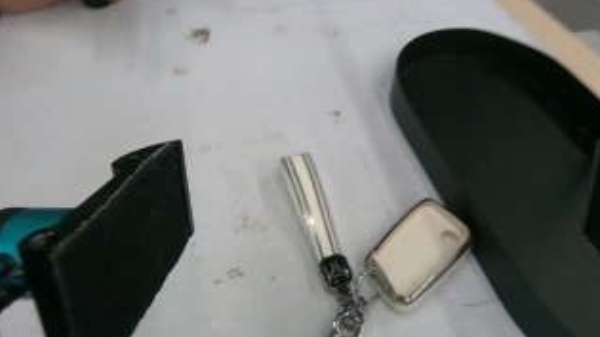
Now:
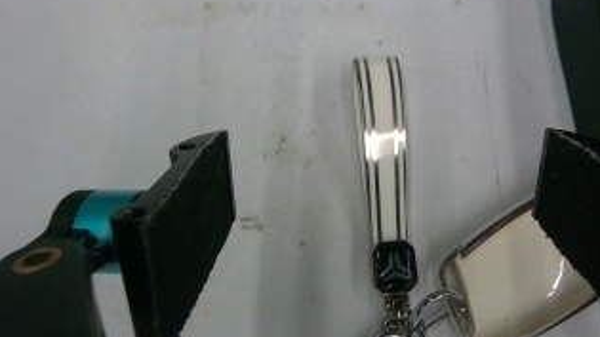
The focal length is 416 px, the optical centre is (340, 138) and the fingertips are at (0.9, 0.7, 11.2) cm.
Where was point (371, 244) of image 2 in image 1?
[317, 262]
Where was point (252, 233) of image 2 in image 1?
[237, 279]
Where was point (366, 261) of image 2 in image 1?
[317, 275]
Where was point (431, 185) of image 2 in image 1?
[348, 224]
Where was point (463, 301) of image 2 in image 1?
[384, 279]
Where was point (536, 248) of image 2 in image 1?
[420, 237]
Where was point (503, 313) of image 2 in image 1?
[411, 279]
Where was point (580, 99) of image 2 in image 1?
[423, 156]
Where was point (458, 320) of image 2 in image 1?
[386, 294]
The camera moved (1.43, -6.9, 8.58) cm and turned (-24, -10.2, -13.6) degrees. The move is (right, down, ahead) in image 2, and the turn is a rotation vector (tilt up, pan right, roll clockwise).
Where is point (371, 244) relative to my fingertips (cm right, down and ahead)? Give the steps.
Match in image 1: (317, 262)
Lens distortion: small
With the camera's turn undone = (317, 262) rotated by (24, 10.2, 13.6) degrees = (384, 85)
Parallax in y = 85 - 244 = -159 px
Pixels from centre = 85 - 138 = -53 px
Depth = (focal length · move down - pixels from centre · move ahead) / parallax = (416 · (-6.9) - (-53) · 8.58) / (-159) = (-2870.4 - (-454.74)) / (-159) = -2415.66 / (-159) = 15.2 cm
Right of the camera = (x - centre x) · depth / focal length = (371 - 340) · 15.2 / 416 = 1.1 cm
Down from the camera = (y - centre y) · depth / focal length = (244 - 138) · 15.2 / 416 = 3.9 cm
Offset = (right, down, depth) - fingertips = (1.1, 3.9, 15.2) - (0.9, 0.7, 11.2) = (0.2, 3.2, 4.0) cm
Between the fingers? no
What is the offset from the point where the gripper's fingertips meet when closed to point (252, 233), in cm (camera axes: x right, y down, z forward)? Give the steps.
Match in image 1: (237, 279)
Lens distortion: small
With the camera's turn undone = (237, 279) rotated by (24, 10.2, 13.6) degrees = (308, 82)
Parallax in y = 82 - 233 = -151 px
Pixels from centre = 82 - 138 = -56 px
Depth = (focal length · move down - pixels from centre · move ahead) / parallax = (416 · (-6.9) - (-56) · 8.58) / (-151) = (-2870.4 - (-480.48)) / (-151) = -2389.92 / (-151) = 15.8 cm
Right of the camera = (x - centre x) · depth / focal length = (252 - 340) · 15.8 / 416 = -3.3 cm
Down from the camera = (y - centre y) · depth / focal length = (233 - 138) · 15.8 / 416 = 3.6 cm
Offset = (right, down, depth) - fingertips = (-3.3, 3.6, 15.8) - (0.9, 0.7, 11.2) = (-4.2, 2.9, 4.6) cm
Between the fingers? no
